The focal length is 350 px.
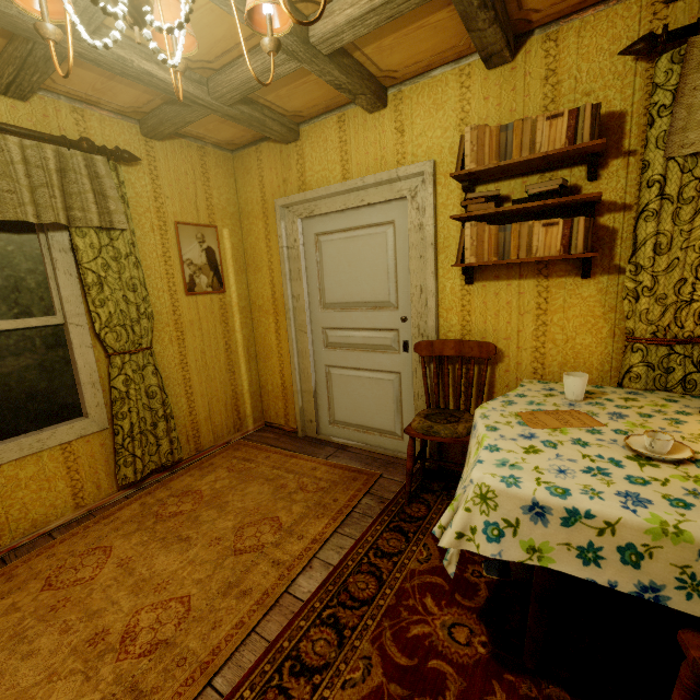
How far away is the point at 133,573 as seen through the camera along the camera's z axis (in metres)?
2.00

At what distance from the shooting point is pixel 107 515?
255 centimetres

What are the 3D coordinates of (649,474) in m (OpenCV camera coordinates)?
(1.00, 0.41, 1.17)

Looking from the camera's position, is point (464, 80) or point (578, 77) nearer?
point (578, 77)

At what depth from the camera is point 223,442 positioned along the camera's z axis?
358 centimetres

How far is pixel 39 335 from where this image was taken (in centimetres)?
240

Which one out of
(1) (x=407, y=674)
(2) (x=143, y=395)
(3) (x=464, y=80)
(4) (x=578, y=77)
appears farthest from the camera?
(2) (x=143, y=395)

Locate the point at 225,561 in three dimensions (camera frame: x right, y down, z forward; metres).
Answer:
(-0.72, 1.24, 2.04)

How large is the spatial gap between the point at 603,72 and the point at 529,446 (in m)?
2.06

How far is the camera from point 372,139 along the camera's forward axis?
2.67 meters

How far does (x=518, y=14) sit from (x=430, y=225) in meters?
1.16

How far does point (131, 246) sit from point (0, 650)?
94.4 inches

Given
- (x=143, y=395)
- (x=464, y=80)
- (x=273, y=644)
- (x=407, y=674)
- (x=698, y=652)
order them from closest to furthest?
1. (x=698, y=652)
2. (x=407, y=674)
3. (x=273, y=644)
4. (x=464, y=80)
5. (x=143, y=395)

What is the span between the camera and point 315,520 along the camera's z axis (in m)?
2.35

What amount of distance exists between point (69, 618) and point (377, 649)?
1.54 m

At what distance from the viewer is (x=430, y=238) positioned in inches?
99.4

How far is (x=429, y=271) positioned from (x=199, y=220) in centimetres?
217

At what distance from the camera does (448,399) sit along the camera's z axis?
255 centimetres

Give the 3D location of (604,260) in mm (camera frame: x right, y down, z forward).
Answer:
(1489, -522, 2049)

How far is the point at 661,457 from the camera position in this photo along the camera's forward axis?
126cm

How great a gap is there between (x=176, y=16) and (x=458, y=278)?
2.01 meters

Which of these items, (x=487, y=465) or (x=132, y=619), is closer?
(x=487, y=465)

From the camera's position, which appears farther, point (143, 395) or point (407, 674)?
point (143, 395)
